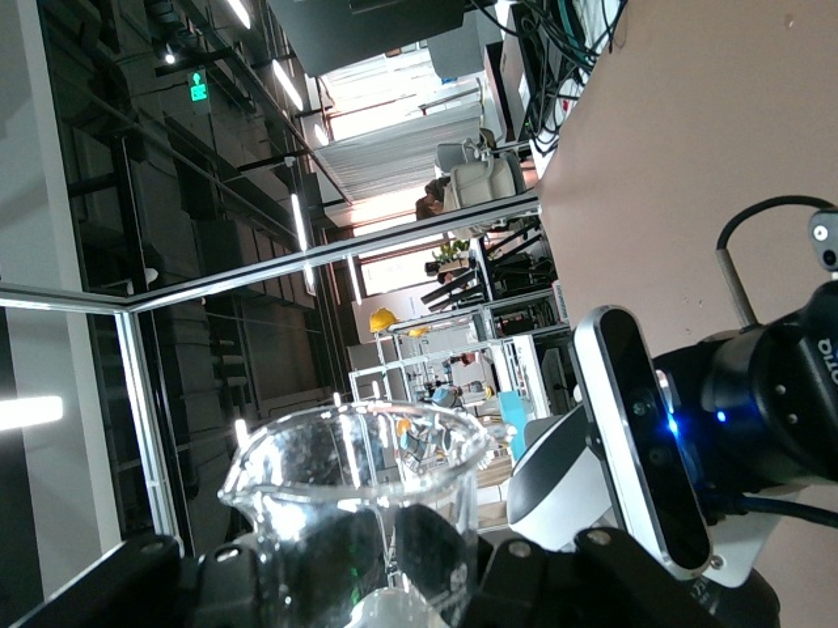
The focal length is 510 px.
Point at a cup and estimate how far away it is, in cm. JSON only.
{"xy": [356, 493], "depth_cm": 9.5}
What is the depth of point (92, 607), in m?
0.082
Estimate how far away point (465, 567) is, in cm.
10.6
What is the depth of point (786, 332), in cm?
16.8
